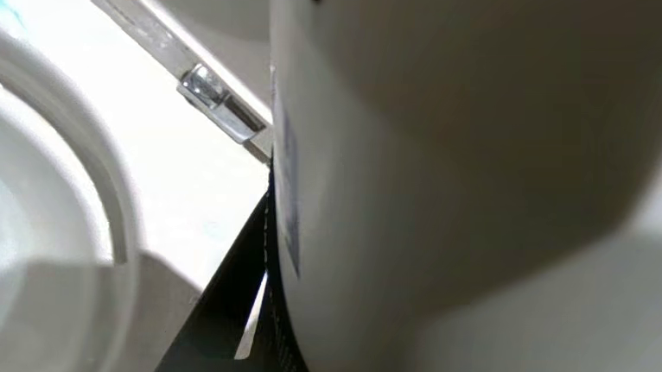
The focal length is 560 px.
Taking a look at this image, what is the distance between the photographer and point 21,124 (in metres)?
0.384

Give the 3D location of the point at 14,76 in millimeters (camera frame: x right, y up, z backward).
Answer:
(-194, 67, -357)

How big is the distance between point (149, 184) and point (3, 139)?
125mm

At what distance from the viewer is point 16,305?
15.83 inches

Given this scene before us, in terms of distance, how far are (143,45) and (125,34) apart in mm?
12

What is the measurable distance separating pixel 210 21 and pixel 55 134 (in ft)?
0.469

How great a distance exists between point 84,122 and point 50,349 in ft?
0.507

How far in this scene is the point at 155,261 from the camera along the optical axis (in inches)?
13.64

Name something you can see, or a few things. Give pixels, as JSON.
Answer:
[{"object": "white cleaner bottle", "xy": [498, 178]}]

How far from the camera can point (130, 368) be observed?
12.83 inches

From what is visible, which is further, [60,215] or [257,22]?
[60,215]

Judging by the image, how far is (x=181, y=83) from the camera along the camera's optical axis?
371 mm

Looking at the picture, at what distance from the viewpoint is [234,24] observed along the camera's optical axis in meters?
0.325

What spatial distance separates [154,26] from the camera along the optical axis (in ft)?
1.148

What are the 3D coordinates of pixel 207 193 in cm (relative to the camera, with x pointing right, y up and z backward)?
(-8.1, -0.6, -37.5)

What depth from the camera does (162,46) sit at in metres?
0.360
